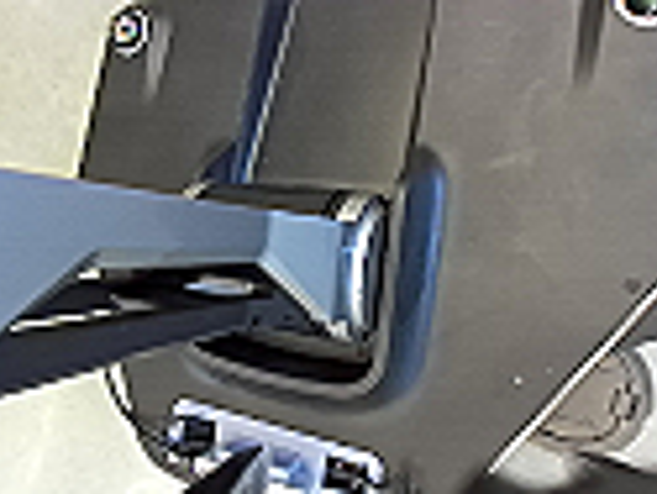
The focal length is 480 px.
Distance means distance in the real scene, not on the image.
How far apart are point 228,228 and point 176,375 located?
1.067 ft

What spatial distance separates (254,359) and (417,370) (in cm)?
15.7

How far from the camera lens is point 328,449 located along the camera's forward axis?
0.409 meters

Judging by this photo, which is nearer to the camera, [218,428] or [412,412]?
[412,412]

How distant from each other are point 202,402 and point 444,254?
28.9cm

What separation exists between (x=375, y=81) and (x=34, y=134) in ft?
2.878

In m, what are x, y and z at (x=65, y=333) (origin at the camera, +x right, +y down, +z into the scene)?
(-0.095, 0.032, 0.177)

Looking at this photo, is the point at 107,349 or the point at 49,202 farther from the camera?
the point at 107,349

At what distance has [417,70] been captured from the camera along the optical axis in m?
0.456

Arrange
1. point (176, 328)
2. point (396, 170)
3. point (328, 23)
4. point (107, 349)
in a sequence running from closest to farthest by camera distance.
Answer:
point (107, 349), point (176, 328), point (396, 170), point (328, 23)

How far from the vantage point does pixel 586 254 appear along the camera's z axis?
350mm

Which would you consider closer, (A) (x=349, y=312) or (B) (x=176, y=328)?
(B) (x=176, y=328)

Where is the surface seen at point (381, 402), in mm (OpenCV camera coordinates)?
(43, 127, 388)

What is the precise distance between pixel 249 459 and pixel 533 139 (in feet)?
1.107

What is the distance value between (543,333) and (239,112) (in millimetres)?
362

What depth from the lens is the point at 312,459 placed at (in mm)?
414

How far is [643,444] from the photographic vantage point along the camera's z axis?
576 mm

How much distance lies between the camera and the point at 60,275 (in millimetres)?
158

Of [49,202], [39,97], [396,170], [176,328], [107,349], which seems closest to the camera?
[49,202]

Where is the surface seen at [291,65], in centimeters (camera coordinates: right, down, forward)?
(-4.0, -20.1, 52.7)

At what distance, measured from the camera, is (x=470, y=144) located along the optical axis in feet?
1.288

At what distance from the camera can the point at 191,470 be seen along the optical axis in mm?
464

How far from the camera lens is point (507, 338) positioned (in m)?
0.359
